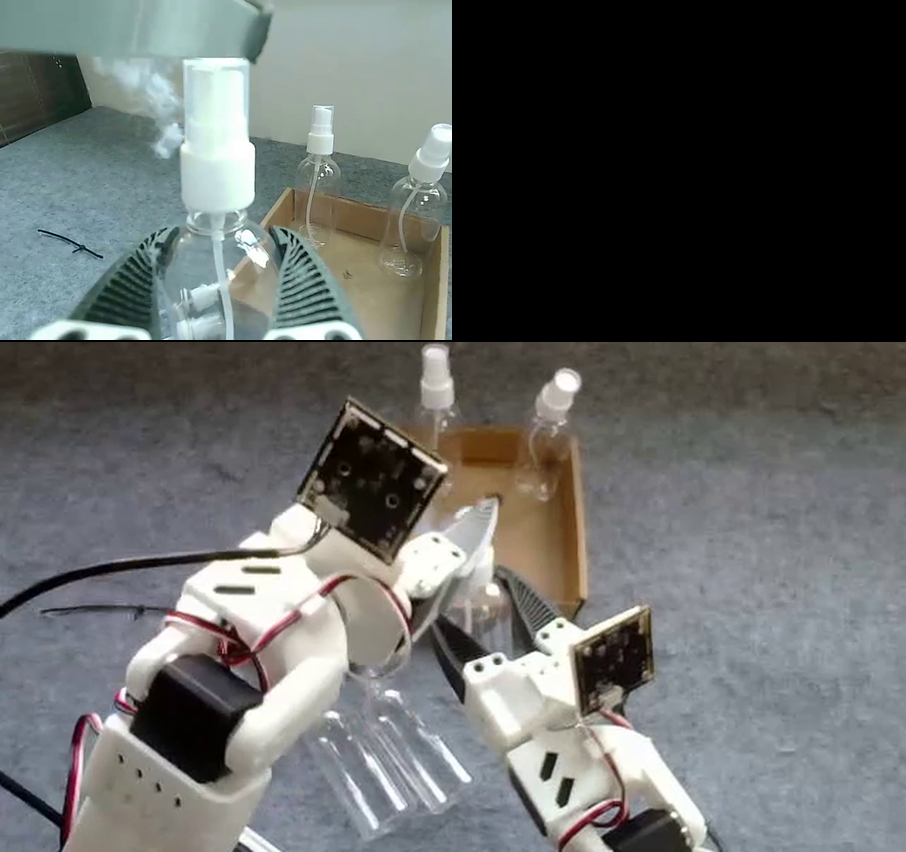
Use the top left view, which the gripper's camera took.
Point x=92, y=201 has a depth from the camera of 43.3 cm.
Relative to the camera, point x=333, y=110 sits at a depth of 45.8 cm.
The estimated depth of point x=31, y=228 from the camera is 39.6 cm.
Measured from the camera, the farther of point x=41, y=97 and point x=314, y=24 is point x=41, y=97.
